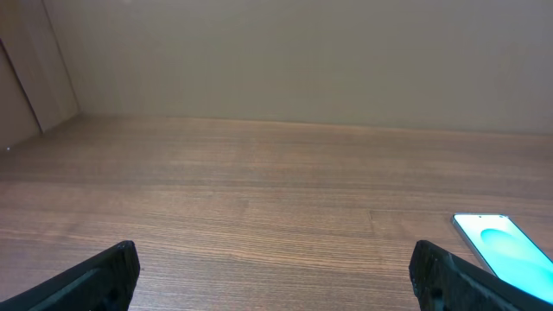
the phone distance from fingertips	334 mm
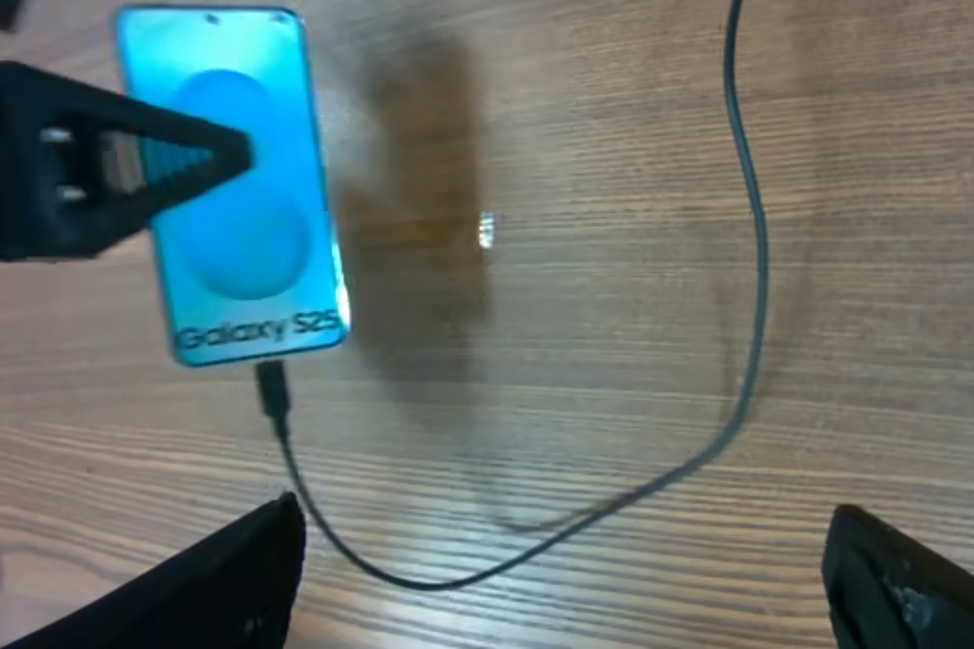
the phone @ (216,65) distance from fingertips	237 mm
